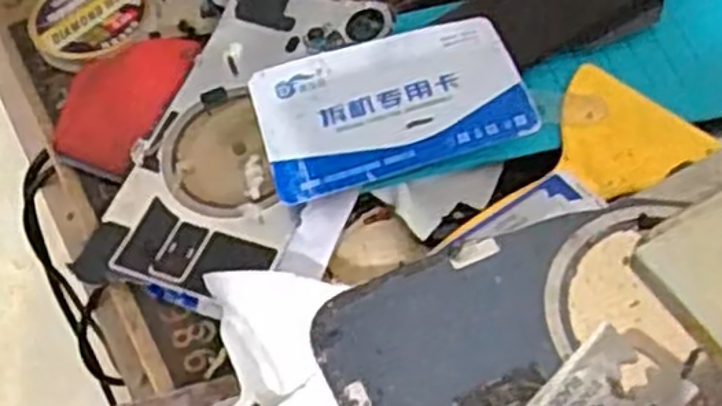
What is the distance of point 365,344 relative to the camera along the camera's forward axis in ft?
0.603

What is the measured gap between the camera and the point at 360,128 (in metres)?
0.291

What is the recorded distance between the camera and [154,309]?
280mm

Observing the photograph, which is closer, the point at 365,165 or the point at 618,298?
the point at 618,298

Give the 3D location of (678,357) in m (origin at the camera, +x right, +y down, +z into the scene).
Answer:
(0.063, 0.031, 0.181)

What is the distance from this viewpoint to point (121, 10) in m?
0.345

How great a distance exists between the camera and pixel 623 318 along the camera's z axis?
186 millimetres

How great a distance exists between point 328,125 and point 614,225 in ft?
0.386

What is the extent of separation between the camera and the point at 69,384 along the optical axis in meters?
1.361

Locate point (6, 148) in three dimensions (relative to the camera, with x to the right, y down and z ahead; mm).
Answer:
(-645, -98, 1610)

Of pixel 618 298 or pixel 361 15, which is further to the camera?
pixel 361 15

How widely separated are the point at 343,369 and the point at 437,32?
0.160m

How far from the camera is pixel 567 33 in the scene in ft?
1.010

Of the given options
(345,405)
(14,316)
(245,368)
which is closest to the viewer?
(345,405)

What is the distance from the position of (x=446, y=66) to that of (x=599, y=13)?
59 mm

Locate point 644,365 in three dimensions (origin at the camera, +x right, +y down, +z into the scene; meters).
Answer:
(0.056, 0.032, 0.180)

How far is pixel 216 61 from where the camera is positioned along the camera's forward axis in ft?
1.052

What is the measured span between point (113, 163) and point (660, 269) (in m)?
0.218

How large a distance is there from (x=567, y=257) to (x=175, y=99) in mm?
170

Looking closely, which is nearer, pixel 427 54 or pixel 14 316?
pixel 427 54

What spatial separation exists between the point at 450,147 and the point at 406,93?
0.026 meters

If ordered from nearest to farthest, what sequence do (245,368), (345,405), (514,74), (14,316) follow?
(345,405) < (245,368) < (514,74) < (14,316)

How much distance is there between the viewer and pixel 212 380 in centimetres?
26.4
